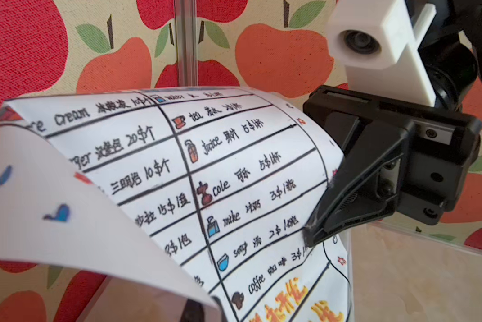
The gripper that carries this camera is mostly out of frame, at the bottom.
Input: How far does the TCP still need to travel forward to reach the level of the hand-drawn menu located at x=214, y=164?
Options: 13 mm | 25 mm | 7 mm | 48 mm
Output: 48 mm
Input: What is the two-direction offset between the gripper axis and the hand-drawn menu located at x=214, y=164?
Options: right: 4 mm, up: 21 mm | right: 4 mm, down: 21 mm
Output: right: 4 mm, up: 21 mm
